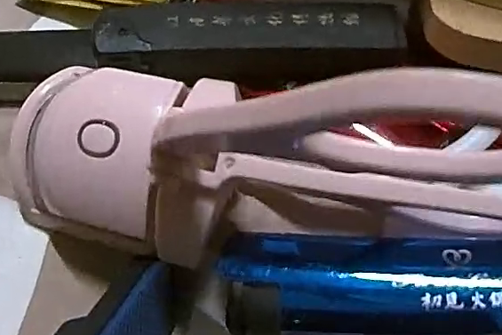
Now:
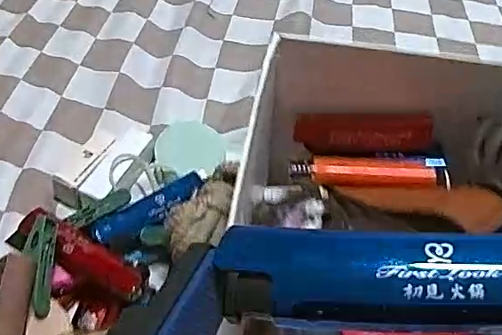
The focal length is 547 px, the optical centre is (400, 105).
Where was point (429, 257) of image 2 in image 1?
moved
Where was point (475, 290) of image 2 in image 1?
moved
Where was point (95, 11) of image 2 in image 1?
out of view
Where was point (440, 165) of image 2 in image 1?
out of view
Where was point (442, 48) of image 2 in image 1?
out of view
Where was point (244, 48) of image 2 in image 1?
out of view
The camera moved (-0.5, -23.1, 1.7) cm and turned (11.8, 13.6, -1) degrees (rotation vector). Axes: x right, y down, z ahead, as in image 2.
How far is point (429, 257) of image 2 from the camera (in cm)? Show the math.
Same point in image 1: it moved, so can't triangulate
Estimated depth ≈ 10.4 cm
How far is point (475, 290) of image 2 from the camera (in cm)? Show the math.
Same point in image 1: it moved, so can't triangulate
Estimated depth ≈ 10.0 cm
